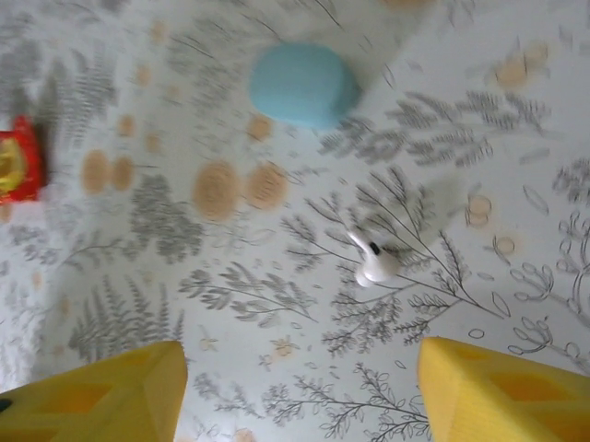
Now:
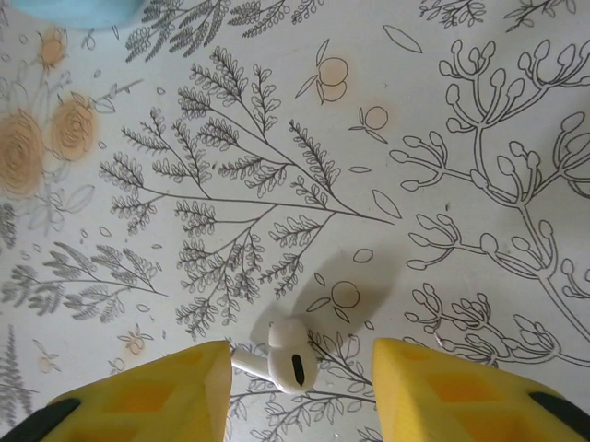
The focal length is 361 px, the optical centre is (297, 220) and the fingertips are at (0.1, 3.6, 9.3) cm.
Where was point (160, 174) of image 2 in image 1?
[330, 238]
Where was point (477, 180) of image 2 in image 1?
[572, 306]
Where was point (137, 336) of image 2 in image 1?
[287, 344]
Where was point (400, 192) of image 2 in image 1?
[513, 299]
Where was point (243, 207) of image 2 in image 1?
[391, 278]
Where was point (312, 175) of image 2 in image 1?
[449, 270]
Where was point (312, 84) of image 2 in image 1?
[462, 210]
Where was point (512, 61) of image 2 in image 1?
out of view
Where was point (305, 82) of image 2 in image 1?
[457, 207]
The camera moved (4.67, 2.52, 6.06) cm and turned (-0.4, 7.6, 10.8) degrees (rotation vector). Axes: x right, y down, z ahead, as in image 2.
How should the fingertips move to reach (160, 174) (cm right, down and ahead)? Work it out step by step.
In image 1: (330, 238)
Lens distortion: small
With the camera's turn undone = (330, 238) rotated by (0.4, -7.6, -10.8) degrees = (285, 233)
Parallax in x = 285 - 160 = 125 px
Pixels from centre = 285 - 297 = -12 px
Depth = (focal length × move right - pixels from centre × move ahead) / parallax = (361 × 4.67 - (-12) × 6.06) / 125 = (1685.87 - (-72.72)) / 125 = 1758.59 / 125 = 14.1 cm
Right of the camera = (x - centre x) × depth / focal length = (160 - 297) × 14.1 / 361 = -5.4 cm
Down from the camera = (y - centre y) × depth / focal length = (174 - 220) × 14.1 / 361 = -1.8 cm
Offset = (right, down, depth) - fingertips = (-5.4, -1.8, 14.1) - (0.1, 3.6, 9.3) = (-5.5, -5.4, 4.8) cm
Between the fingers? no
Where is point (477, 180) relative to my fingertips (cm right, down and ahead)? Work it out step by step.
In image 1: (572, 306)
Lens distortion: small
With the camera's turn undone = (572, 306) rotated by (0.4, -7.6, -10.8) degrees = (512, 252)
Parallax in y = 252 - 180 = 72 px
Pixels from centre = 252 - 220 = 32 px
Depth = (focal length × move down - pixels from centre × move ahead) / parallax = (361 × 2.52 - 32 × 6.06) / 72 = (909.72 - 193.92) / 72 = 715.8 / 72 = 9.9 cm
Right of the camera = (x - centre x) × depth / focal length = (477 - 297) × 9.9 / 361 = 4.9 cm
Down from the camera = (y - centre y) × depth / focal length = (180 - 220) × 9.9 / 361 = -1.1 cm
Offset = (right, down, depth) - fingertips = (4.9, -1.1, 9.9) - (0.1, 3.6, 9.3) = (4.8, -4.7, 0.6) cm
Between the fingers? no
